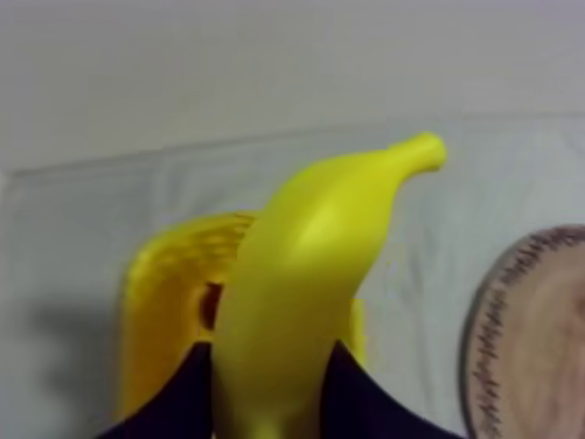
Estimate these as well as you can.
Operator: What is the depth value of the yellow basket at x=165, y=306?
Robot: Roughly 38.9 cm from the viewpoint.
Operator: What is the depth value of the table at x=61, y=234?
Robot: Roughly 51.4 cm from the viewpoint.
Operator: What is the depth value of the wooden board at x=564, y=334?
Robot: Roughly 43.8 cm from the viewpoint.
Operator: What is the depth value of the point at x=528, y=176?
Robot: Roughly 52.4 cm from the viewpoint.
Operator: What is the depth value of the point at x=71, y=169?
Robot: Roughly 54.9 cm from the viewpoint.
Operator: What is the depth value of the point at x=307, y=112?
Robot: Roughly 52.7 cm from the viewpoint.
